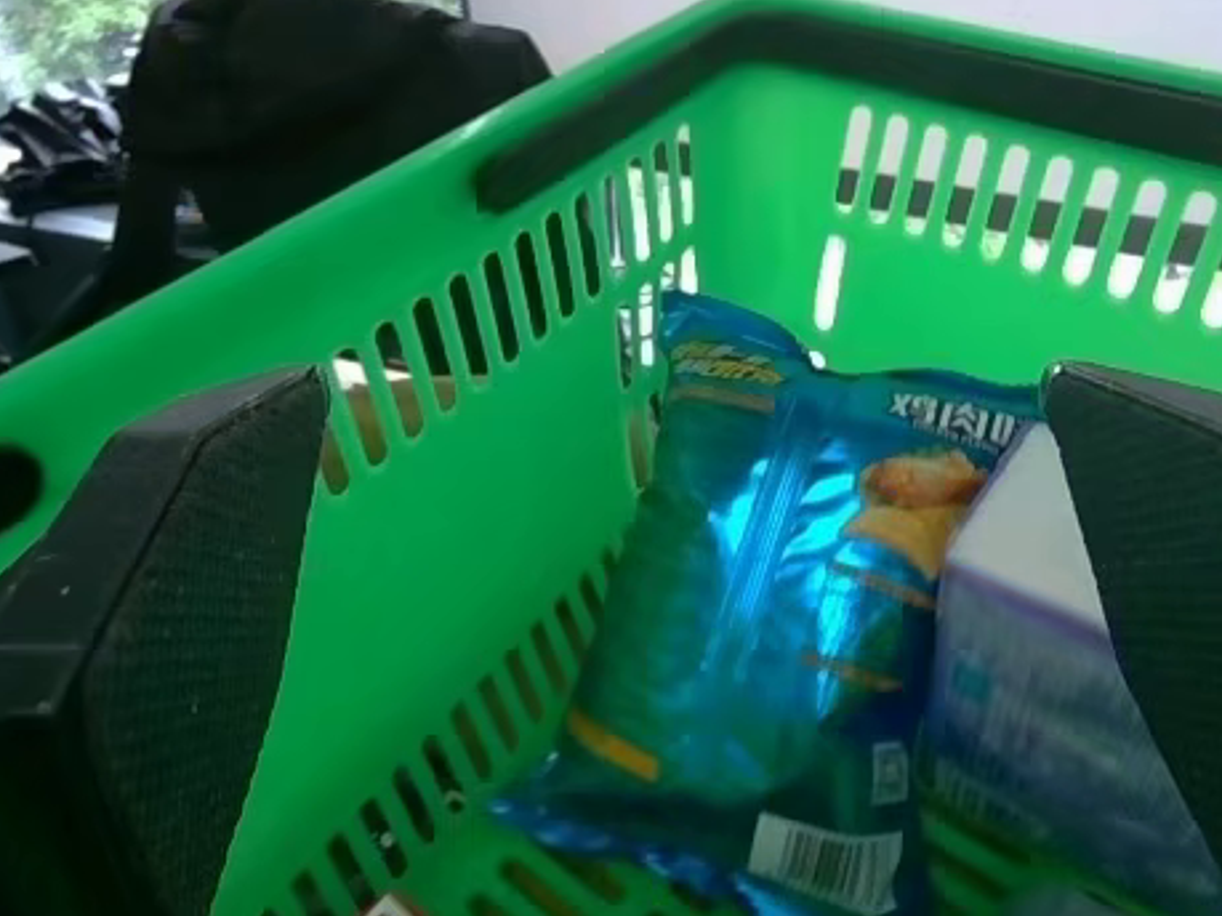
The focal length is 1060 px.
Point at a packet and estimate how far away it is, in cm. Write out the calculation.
Location: (730, 752)
Endpoints: (716, 895), (860, 377)
Apparent size = sqrt((860 - 716)^2 + (895 - 377)^2) = 538 px
Real size: about 13.9 cm
Distance from the camera = focal length * real size / apparent size = 1060 * 13.9 / 538 = 27.4 cm
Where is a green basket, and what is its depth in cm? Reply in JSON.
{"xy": [933, 193], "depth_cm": 31.9}
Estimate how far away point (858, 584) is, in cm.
26.5
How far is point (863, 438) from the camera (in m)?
0.286
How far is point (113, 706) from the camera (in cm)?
6.2
